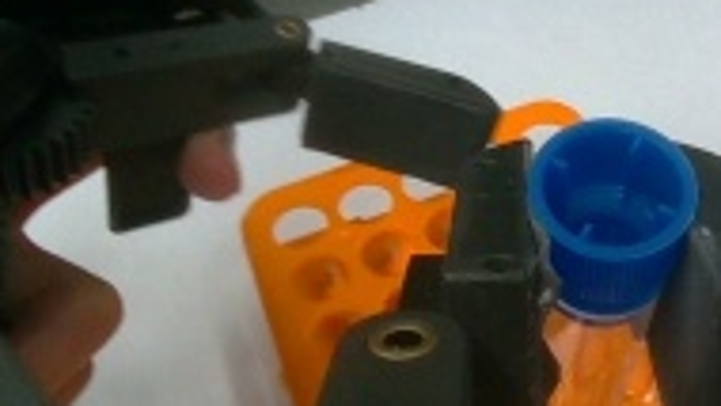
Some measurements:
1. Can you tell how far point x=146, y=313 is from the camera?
12.8 in
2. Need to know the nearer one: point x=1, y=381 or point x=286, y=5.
Point x=1, y=381
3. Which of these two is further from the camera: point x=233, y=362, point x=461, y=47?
Point x=461, y=47
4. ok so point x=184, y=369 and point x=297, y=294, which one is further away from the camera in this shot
Point x=184, y=369
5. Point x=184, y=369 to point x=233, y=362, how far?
0.7 in
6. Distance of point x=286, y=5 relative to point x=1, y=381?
45.5 in
